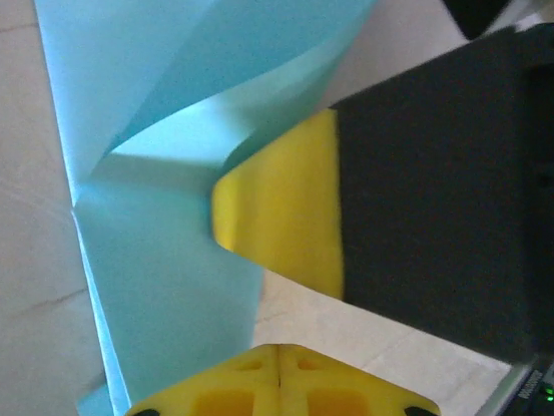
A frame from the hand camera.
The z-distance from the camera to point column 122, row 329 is 3 inches.
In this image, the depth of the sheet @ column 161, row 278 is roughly 4 inches.
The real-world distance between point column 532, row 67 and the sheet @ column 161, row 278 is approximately 3 inches.
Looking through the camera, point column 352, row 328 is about 6 inches away.
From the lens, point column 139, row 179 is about 3 inches away.
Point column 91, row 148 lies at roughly 3 inches from the camera.
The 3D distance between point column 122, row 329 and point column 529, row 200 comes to 3 inches.
